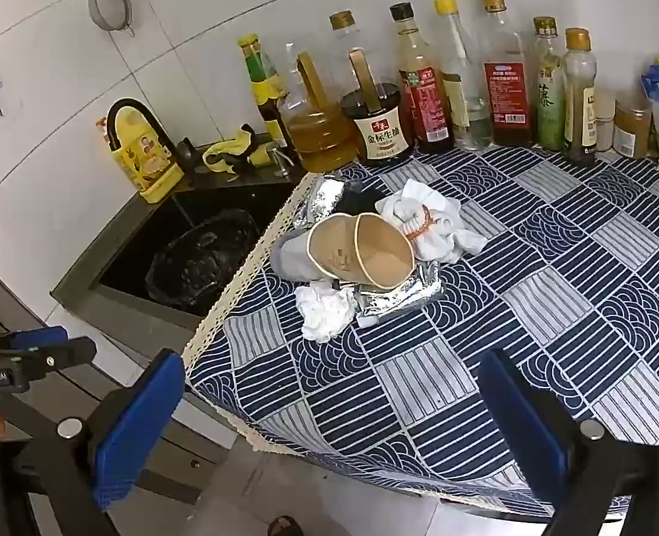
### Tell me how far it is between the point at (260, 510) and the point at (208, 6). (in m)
1.466

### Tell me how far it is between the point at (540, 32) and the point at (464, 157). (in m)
0.233

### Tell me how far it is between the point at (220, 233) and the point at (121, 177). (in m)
0.319

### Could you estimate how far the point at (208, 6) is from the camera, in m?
0.548

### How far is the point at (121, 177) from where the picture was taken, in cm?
79.8

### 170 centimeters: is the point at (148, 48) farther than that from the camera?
no

